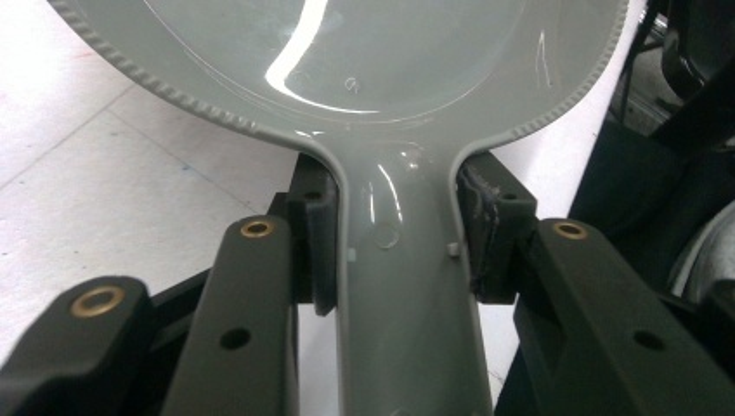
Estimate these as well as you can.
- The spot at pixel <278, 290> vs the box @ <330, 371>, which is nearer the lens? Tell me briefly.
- This photo doesn't show any box.
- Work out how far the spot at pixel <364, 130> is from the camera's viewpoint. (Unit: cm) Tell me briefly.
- The spot at pixel <364, 130> sits about 10.6 cm away.
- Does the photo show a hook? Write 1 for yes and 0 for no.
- 0
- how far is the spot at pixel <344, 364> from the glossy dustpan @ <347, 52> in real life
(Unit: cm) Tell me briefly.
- 8.7 cm
